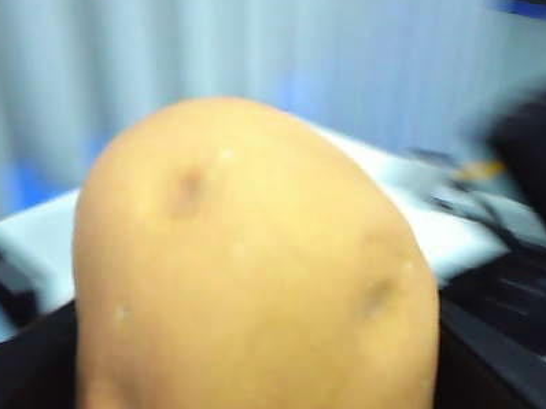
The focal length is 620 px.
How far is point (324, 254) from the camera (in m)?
0.084
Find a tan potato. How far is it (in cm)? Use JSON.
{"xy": [251, 310], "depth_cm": 8.1}
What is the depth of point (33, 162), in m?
0.883
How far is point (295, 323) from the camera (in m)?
0.082
